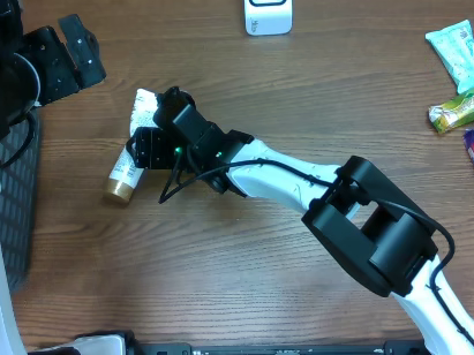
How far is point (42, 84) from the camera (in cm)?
47.9
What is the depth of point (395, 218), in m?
0.54
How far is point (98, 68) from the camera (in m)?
0.51
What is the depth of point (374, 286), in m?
0.54
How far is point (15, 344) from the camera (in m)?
0.40
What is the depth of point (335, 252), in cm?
54.2
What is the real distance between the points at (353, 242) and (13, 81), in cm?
34.3
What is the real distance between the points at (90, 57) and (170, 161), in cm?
34.7
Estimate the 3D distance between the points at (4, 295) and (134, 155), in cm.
49.4
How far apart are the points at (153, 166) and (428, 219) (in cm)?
43.7
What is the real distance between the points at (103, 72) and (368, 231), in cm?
31.5
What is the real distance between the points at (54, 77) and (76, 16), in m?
0.06
